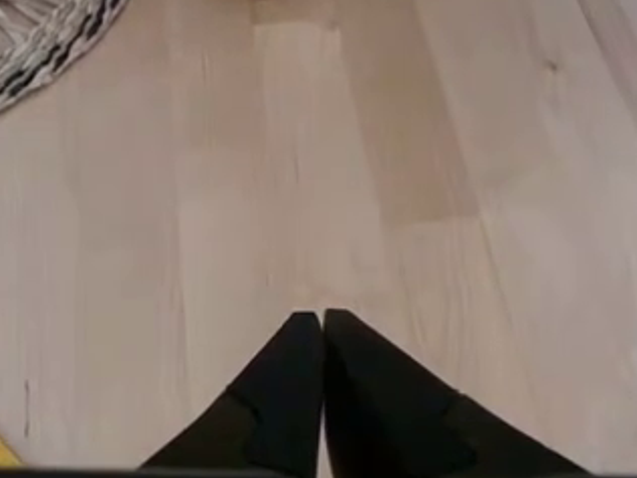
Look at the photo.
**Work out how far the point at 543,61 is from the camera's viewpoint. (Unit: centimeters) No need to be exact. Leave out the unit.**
36

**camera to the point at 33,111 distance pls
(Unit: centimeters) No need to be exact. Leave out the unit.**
32

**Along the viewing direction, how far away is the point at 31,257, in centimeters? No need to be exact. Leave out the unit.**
28

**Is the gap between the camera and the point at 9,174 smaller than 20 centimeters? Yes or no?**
no

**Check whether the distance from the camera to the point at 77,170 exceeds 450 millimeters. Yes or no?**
no

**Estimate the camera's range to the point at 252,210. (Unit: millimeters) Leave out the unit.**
306

